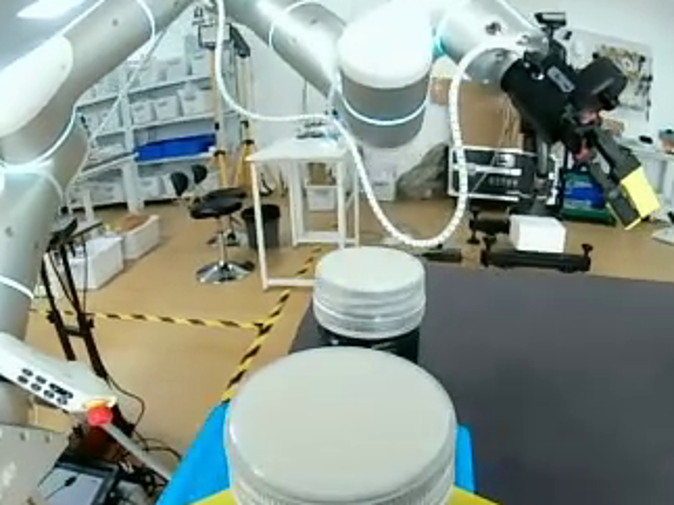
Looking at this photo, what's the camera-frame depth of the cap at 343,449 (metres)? roughly 0.07 meters
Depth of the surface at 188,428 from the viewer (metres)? roughly 1.37 meters
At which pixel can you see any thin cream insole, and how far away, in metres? thin cream insole not visible
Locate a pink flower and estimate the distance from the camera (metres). no pink flower in view
